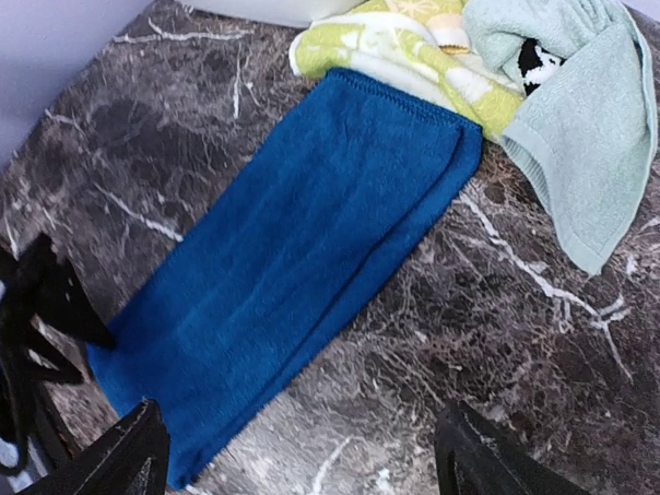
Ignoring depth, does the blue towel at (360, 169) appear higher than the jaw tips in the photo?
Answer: Yes
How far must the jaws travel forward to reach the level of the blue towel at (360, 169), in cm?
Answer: 19.3 centimeters
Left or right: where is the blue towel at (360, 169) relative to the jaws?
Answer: Right
